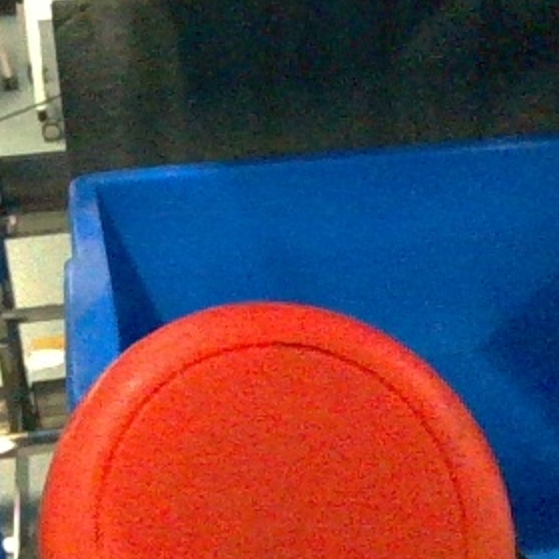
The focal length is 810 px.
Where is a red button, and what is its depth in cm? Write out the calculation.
Location: (278, 532)
Edges: (42, 512), (510, 512)
Size in the image = 510 − 42 = 468 px
True size ≈ 3.9 cm
Depth = focal length × true size ÷ size in the image = 810 × 3.9 ÷ 468 = 6.8 cm
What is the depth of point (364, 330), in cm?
7.0
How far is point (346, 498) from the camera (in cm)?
6.6
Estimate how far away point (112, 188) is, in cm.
51.1
